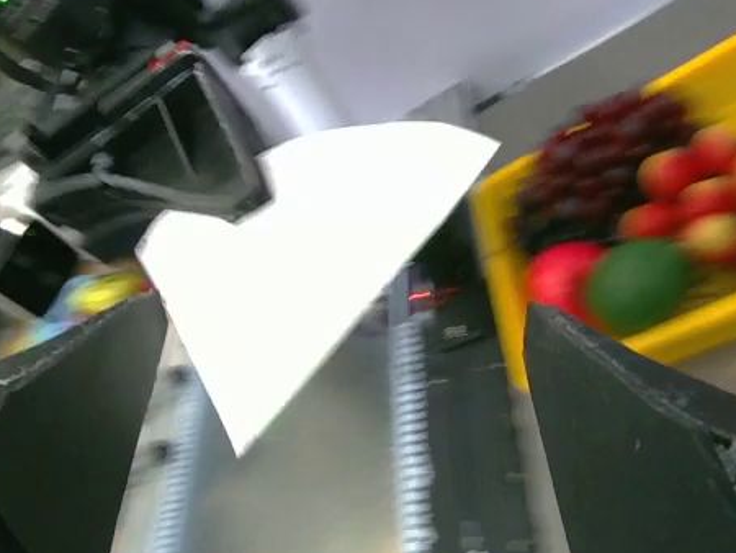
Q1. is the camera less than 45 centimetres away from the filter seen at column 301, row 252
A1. Yes.

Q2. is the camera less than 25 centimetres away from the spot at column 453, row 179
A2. Yes.

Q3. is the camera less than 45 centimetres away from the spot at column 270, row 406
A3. Yes.

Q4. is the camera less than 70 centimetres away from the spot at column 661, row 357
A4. Yes.

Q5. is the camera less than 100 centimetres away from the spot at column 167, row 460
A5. Yes.

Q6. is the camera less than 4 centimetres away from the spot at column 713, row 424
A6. No.

